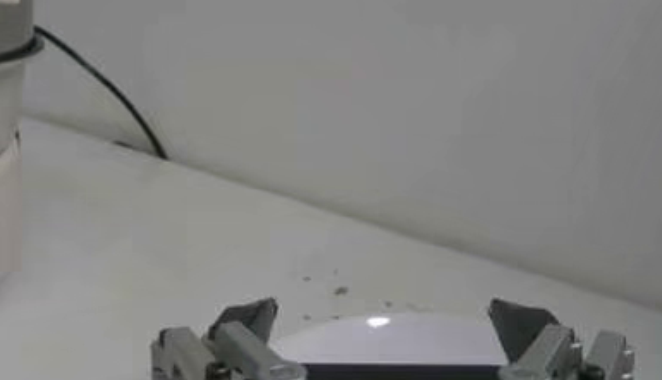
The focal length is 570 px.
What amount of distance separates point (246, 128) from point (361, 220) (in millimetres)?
160

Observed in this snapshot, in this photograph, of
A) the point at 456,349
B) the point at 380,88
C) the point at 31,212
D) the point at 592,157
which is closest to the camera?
the point at 456,349

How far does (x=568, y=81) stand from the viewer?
499 mm

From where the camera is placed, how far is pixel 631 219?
51.2cm

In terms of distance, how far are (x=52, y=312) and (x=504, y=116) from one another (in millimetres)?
400

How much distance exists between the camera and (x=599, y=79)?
0.491 meters

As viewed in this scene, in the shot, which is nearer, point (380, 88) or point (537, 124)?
point (537, 124)

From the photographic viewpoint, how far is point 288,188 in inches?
24.35

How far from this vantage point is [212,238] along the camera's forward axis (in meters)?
0.486

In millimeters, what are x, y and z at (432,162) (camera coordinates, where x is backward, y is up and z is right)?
(-561, 27, 101)

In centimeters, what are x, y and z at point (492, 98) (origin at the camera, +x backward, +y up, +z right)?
(-52.6, 8.5, 15.2)

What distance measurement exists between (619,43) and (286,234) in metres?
0.338

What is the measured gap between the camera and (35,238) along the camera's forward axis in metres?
0.432

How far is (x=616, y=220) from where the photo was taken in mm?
517

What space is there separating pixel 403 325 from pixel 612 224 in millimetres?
270

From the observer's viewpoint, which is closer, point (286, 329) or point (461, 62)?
point (286, 329)

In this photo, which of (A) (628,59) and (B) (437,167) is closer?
(A) (628,59)

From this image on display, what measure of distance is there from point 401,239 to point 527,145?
15.1 cm

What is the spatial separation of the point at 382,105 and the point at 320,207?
12.8cm

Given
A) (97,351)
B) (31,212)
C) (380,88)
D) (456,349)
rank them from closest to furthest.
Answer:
1. (97,351)
2. (456,349)
3. (31,212)
4. (380,88)

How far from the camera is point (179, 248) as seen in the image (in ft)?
1.505

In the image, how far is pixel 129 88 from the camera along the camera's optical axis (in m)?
0.657

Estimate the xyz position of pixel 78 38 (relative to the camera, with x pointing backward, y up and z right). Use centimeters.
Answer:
(-66.4, 17.4, -28.9)
